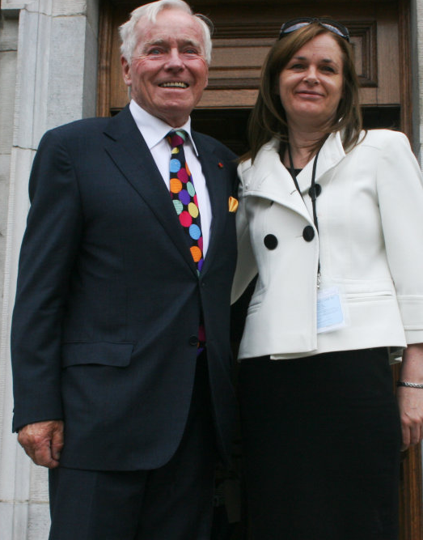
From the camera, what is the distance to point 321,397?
2.39m

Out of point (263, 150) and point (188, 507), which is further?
point (263, 150)

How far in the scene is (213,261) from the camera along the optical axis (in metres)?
2.37

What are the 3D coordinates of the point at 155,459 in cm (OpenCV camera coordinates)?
(-16, 53, 219)

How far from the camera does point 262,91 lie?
2.82 metres

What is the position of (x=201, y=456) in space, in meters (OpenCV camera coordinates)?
(-0.03, 0.55, 2.33)

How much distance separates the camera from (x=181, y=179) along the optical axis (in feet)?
8.08

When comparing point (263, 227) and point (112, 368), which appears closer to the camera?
point (112, 368)

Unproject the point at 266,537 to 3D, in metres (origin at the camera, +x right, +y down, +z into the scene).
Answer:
(0.17, 0.83, 2.42)

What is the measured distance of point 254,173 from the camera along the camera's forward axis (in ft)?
8.91

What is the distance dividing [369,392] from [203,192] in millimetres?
815

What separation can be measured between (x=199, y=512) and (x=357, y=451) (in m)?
0.51

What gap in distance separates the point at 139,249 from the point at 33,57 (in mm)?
2330

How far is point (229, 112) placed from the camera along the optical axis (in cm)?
452

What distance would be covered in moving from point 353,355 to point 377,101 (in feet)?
7.73

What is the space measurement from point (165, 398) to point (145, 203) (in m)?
0.57

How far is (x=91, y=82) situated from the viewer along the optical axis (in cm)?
434

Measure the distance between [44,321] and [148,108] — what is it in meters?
0.79

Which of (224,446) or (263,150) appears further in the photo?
(263,150)

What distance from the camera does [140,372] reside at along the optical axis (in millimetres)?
2219

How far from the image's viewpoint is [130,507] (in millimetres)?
2203
